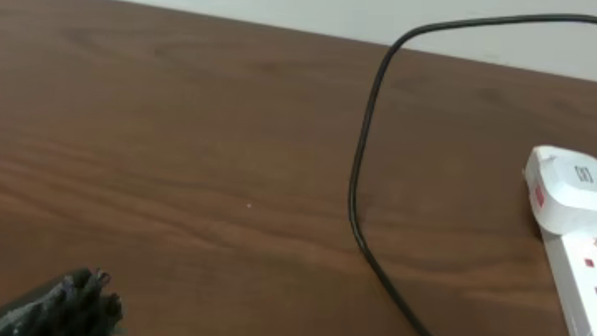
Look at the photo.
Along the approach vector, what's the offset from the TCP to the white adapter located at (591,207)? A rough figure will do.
0.20 m
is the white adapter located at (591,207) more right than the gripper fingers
yes
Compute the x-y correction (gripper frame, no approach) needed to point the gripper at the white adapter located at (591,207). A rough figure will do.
right by 0.14 m and down by 0.11 m
